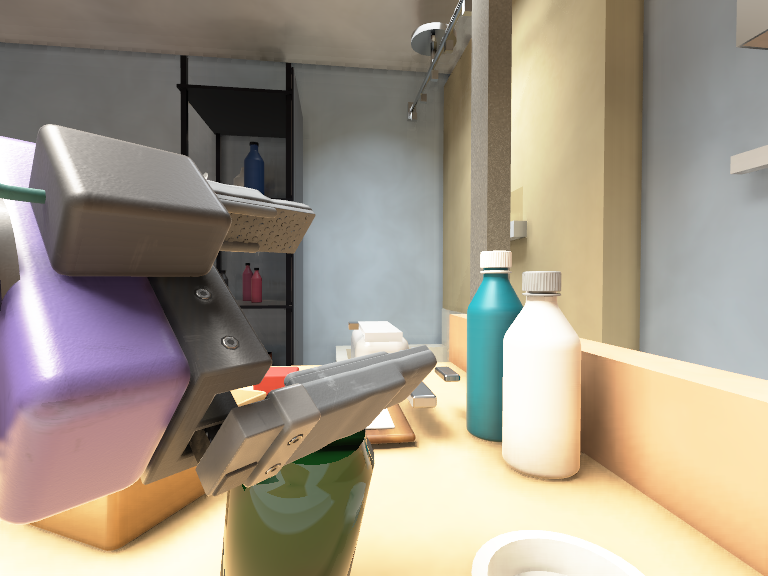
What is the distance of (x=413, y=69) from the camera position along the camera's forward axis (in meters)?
3.013

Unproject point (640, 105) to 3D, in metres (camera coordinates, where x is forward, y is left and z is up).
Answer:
(1.266, -0.811, 0.577)

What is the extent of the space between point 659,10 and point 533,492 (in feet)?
4.987

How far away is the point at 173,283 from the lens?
0.347 ft

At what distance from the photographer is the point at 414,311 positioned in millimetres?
3069

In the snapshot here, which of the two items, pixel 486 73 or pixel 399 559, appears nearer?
pixel 399 559

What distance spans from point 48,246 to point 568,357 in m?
0.310

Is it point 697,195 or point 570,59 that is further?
point 570,59

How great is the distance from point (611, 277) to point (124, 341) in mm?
1409

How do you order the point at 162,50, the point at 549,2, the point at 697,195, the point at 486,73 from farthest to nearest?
the point at 162,50 → the point at 549,2 → the point at 486,73 → the point at 697,195

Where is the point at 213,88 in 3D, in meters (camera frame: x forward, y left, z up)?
(2.185, 0.931, 1.089)

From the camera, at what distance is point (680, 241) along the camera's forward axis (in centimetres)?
112.8

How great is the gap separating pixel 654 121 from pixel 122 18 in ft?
9.625

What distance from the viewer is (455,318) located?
728 mm

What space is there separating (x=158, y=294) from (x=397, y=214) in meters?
2.996

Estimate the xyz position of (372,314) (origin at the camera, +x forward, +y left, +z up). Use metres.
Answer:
(3.029, 0.087, -0.200)

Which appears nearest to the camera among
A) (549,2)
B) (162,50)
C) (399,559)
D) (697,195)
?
(399,559)

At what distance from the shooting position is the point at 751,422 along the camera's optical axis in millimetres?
213

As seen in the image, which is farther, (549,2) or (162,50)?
(162,50)

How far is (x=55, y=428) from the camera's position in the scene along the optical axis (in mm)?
73

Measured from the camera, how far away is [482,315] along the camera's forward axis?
37.9 cm

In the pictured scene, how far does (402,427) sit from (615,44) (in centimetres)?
143.3

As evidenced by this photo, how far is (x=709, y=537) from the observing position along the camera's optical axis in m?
0.237
